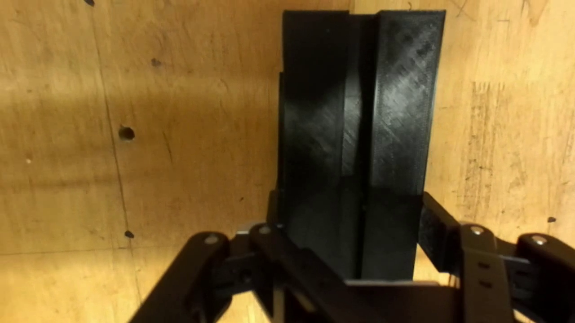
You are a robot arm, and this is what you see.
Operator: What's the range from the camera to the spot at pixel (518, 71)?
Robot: 21 centimetres
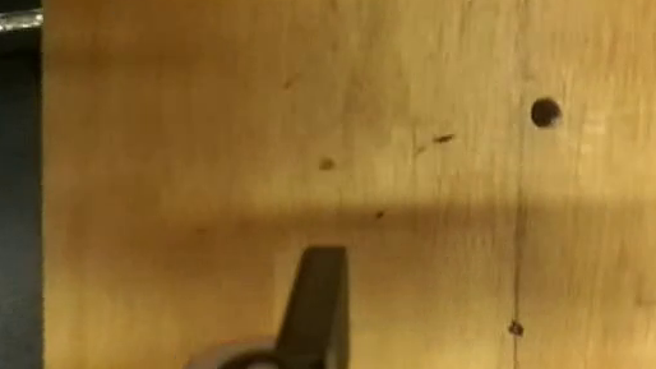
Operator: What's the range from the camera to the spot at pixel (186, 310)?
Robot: 29 centimetres
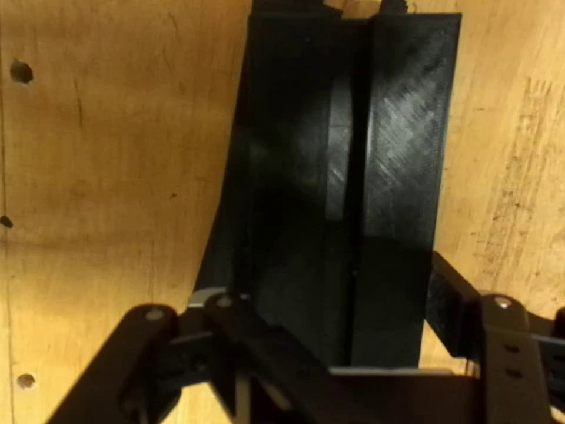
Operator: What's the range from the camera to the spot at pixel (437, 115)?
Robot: 14 centimetres
